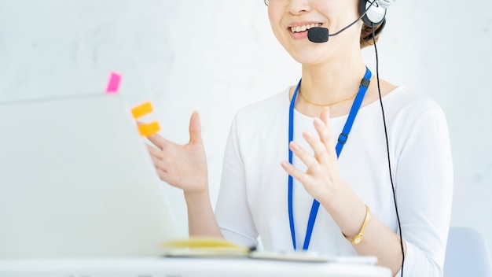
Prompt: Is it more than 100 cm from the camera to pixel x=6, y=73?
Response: yes

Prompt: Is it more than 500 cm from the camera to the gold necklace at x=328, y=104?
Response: no

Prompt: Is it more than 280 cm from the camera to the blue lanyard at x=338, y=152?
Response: no

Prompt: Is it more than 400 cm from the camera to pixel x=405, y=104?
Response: no

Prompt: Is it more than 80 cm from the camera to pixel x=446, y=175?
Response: yes

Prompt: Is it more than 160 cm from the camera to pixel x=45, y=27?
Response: yes

